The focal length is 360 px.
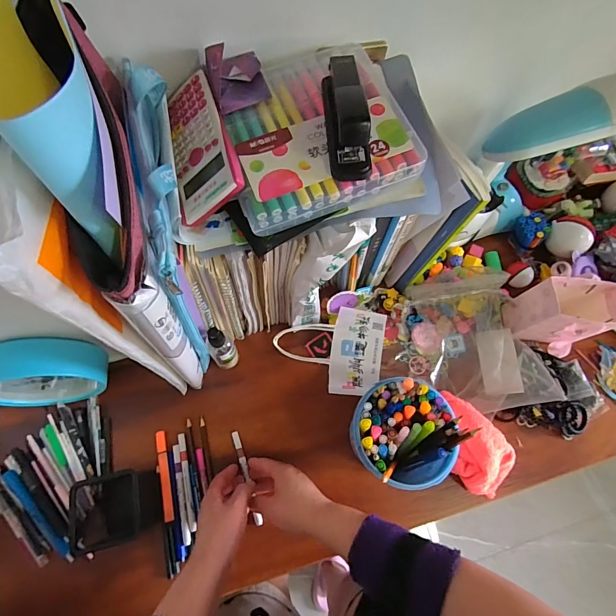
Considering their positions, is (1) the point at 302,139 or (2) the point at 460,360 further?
(2) the point at 460,360

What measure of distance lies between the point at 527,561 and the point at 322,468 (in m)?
1.147

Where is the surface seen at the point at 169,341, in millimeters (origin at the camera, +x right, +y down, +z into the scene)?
(-141, 34, 372)

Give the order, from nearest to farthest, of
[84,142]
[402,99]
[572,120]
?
[84,142]
[572,120]
[402,99]

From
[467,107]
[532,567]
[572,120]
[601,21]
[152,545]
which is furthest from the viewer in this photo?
[532,567]

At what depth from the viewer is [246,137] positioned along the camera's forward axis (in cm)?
37.4

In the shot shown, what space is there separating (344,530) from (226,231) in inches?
13.32

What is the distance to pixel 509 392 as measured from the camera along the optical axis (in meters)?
0.579

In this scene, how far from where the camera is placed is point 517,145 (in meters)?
0.364

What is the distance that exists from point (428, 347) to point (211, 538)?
1.378 feet

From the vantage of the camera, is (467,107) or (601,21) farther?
(601,21)

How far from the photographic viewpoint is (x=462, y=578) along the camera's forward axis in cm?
31.4

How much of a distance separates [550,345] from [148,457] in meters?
0.669

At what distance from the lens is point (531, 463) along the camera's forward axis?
0.564 metres

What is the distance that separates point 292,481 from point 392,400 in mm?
160

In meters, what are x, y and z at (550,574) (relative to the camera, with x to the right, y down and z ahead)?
(0.809, 0.889, 1.214)

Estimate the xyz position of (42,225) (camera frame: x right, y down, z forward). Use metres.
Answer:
(-0.176, -0.055, 0.241)

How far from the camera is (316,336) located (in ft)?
2.045

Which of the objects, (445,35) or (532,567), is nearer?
(445,35)

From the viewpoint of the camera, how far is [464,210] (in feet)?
1.488

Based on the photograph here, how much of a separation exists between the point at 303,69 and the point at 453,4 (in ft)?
0.992

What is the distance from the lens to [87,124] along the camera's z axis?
8.65 inches

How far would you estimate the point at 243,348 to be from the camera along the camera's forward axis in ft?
2.003
